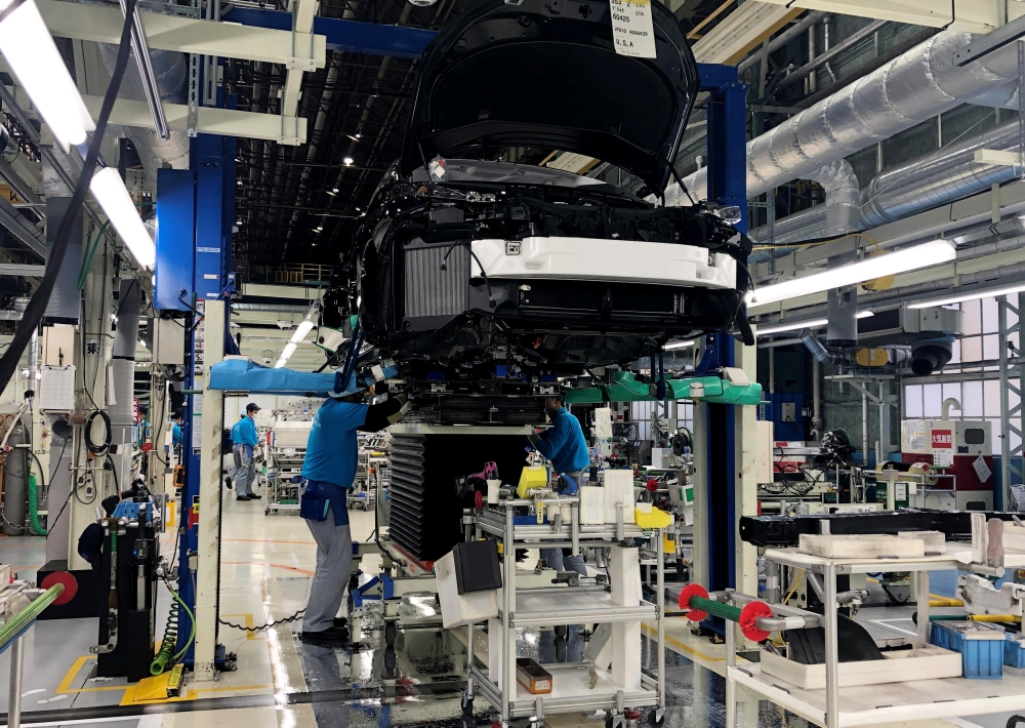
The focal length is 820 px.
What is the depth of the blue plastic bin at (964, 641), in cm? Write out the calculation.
Endpoints: (930, 640), (1005, 640)
True span ≈ 27.9 cm
Span in the image = 1005 - 930 = 75 px
Distance from the camera = focal length · true span / span in the image = 820 · 27.9 / 75 = 305.0 cm
